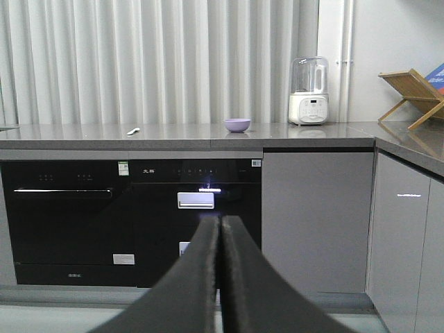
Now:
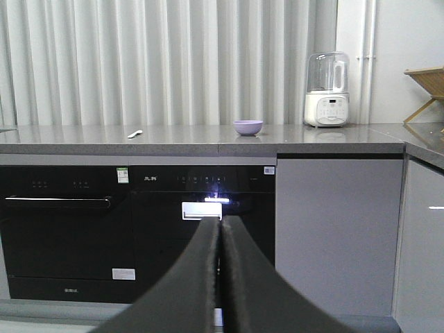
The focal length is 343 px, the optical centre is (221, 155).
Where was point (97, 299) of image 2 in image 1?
[99, 283]
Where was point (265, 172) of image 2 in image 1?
[252, 164]
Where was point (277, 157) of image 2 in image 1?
[263, 151]
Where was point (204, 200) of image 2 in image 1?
[198, 191]
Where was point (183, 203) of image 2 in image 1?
[178, 193]
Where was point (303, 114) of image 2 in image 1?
[287, 113]
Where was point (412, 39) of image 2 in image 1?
[385, 45]
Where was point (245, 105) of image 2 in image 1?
[234, 105]
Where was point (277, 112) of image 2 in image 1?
[264, 111]
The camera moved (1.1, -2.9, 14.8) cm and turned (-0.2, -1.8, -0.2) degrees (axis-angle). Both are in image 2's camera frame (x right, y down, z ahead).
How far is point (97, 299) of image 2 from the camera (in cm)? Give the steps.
In image 1: (99, 283)
Lens distortion: small
With the camera's turn undone = (99, 283) rotated by (0.2, 1.8, 0.2) degrees = (111, 280)
Parallax in y = 280 - 299 = -19 px
Pixels from centre = 280 - 155 = 125 px
Depth = (focal length * move down - pixels from centre * move ahead) / parallax = (343 * (-2.9) - 125 * 14.8) / (-19) = (-994.7 - 1850) / (-19) = -2844.7 / (-19) = 149.7 cm
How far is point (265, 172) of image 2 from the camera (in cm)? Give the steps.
In image 1: (252, 164)
Lens distortion: small
With the camera's turn undone = (252, 164) rotated by (0.2, 1.8, 0.2) degrees = (263, 163)
Parallax in y = 163 - 172 = -9 px, too small to triangulate
Estimated depth: about 132.1 cm
